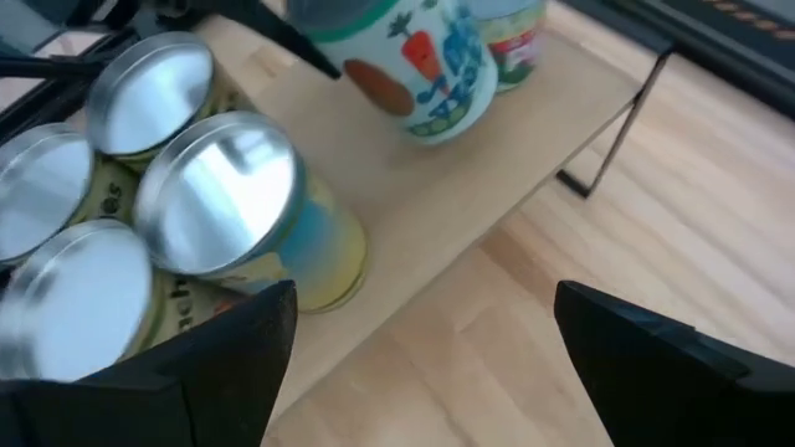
Do we move right or left to line up with the red label at (512, 42)?
right
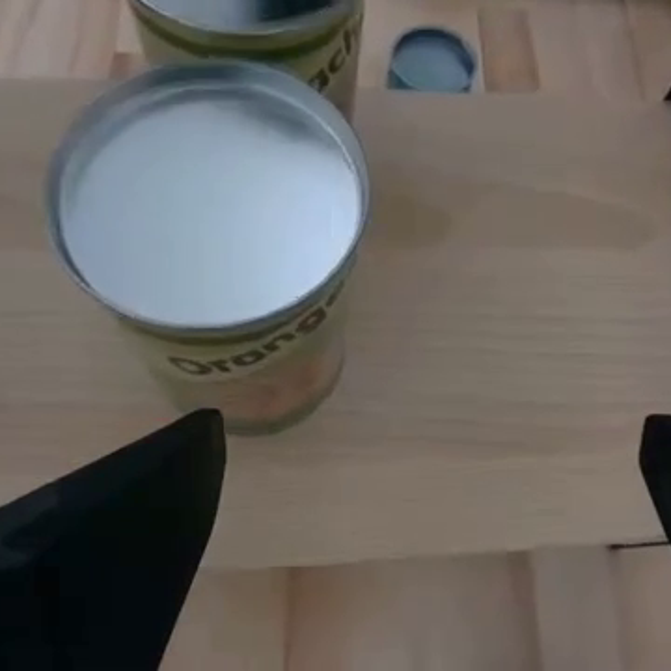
Do we move right or left to line up with the white-topped can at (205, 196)?
left
